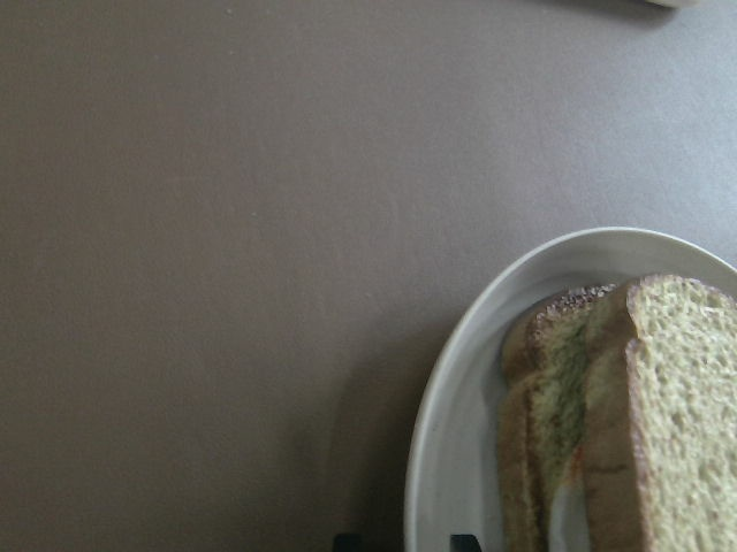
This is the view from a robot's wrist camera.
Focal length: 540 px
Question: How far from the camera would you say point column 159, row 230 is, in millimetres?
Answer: 167 mm

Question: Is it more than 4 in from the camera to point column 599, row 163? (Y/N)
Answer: Y

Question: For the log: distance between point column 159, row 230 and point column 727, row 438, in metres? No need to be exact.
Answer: 0.18 m

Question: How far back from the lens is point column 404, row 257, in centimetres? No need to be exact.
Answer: 19 cm

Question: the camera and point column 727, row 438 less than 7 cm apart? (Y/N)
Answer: N

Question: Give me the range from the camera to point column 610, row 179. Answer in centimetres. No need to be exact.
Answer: 24 cm

